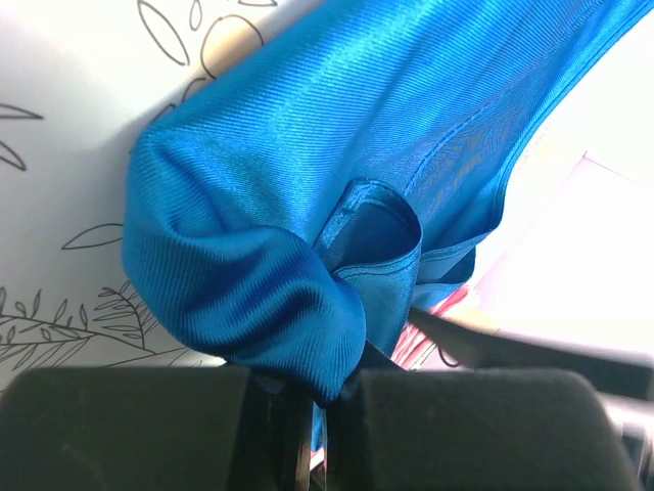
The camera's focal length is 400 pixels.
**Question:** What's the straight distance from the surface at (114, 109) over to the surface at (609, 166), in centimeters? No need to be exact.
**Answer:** 98 centimeters

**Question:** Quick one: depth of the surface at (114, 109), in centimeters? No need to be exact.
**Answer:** 6 centimeters

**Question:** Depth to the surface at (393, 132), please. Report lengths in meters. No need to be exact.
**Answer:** 0.12 meters

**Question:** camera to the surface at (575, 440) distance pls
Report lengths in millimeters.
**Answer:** 30 millimeters

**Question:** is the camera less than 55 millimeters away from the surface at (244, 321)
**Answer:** no

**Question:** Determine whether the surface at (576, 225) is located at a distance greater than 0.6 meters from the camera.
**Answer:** yes

